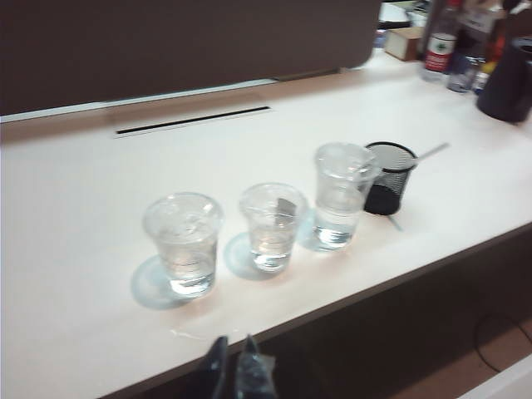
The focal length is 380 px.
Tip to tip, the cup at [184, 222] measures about 0.137m.
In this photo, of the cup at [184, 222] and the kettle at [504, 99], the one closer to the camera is the cup.
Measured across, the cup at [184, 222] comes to 0.083m.
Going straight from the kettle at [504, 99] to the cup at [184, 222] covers 0.895m.
